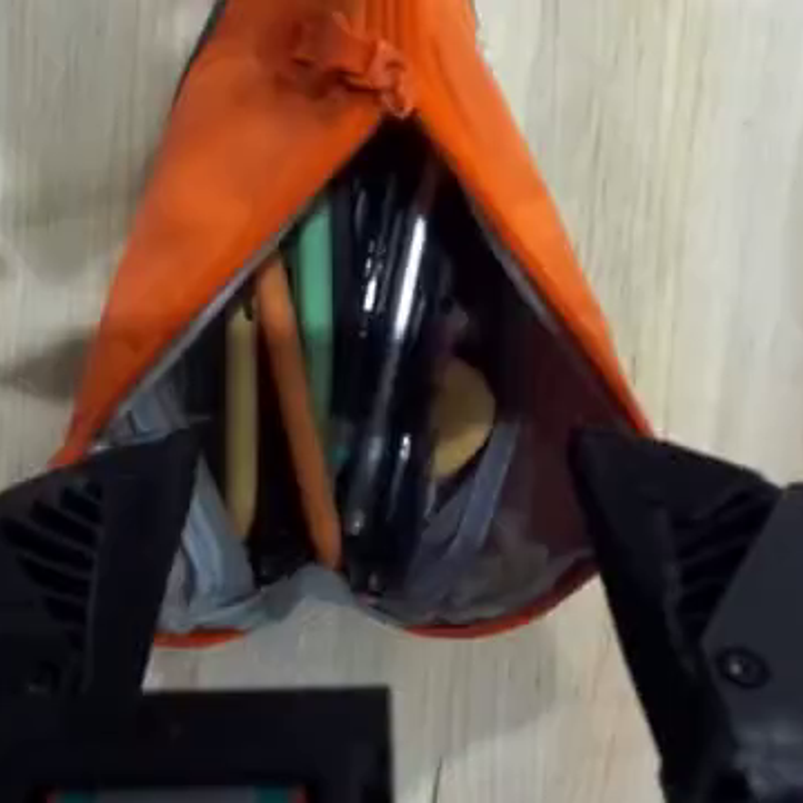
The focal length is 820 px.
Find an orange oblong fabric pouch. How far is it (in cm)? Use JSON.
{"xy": [315, 74], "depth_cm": 20.0}
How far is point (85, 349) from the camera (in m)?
0.27
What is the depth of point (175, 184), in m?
0.22
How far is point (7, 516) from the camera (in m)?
0.17
